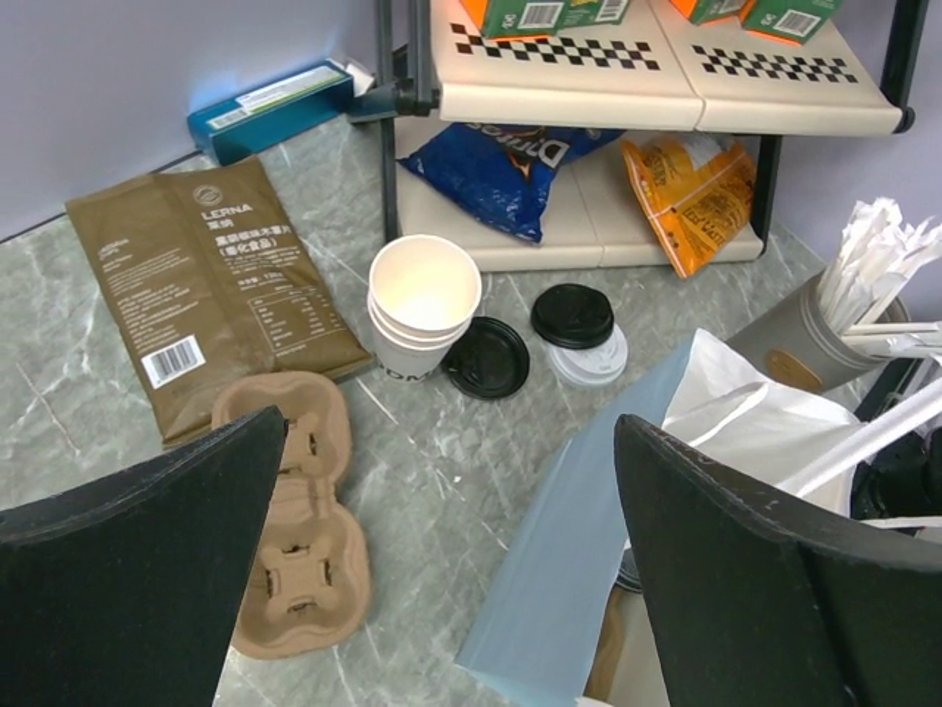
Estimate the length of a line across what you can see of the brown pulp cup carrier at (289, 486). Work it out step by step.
Real size ≈ 21.2 cm
Opposite edges: (279, 372), (305, 650)
Size in pixels = √((305 - 279)² + (650 - 372)²) = 279 px
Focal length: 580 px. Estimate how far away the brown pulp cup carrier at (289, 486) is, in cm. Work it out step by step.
Distance from the camera = focal length × real size / size in pixels = 580 × 21.2 / 279 = 44.1 cm
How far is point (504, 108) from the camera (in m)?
0.439
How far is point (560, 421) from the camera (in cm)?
59.1
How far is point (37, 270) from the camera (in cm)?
53.8
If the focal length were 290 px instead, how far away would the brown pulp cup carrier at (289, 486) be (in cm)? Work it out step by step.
Distance from the camera = focal length × real size / size in pixels = 290 × 21.2 / 279 = 22.0 cm
